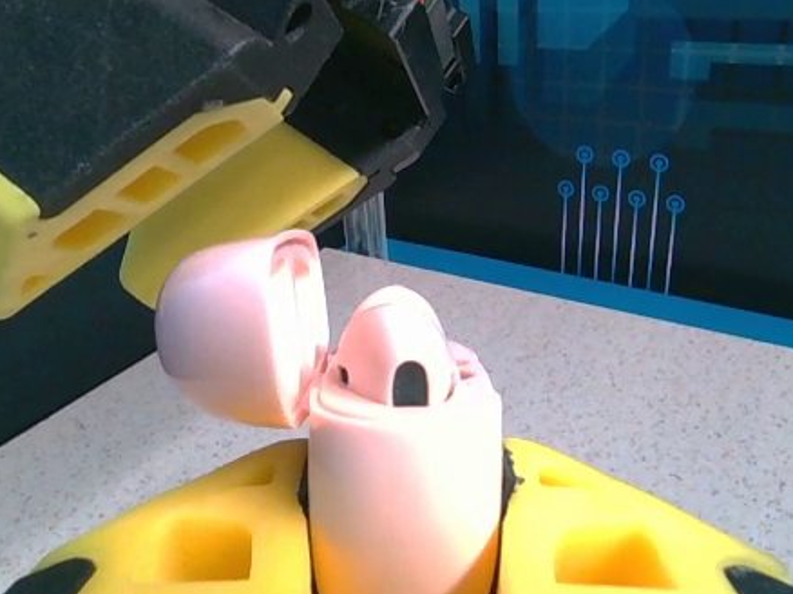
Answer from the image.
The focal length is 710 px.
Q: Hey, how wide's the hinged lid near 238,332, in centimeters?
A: 2.0 cm.
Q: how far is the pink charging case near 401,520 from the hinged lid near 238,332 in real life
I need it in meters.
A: 0.025 m.
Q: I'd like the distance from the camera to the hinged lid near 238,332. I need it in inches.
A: 2.9 in.
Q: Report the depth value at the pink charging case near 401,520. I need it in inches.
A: 2.8 in.
